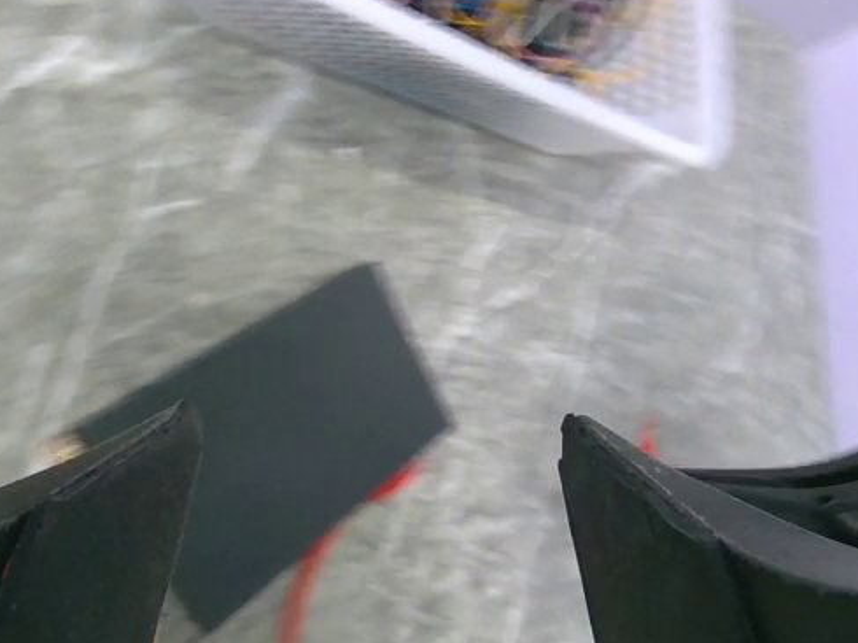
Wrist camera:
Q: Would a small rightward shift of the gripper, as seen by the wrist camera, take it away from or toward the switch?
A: away from
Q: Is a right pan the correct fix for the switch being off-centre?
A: no
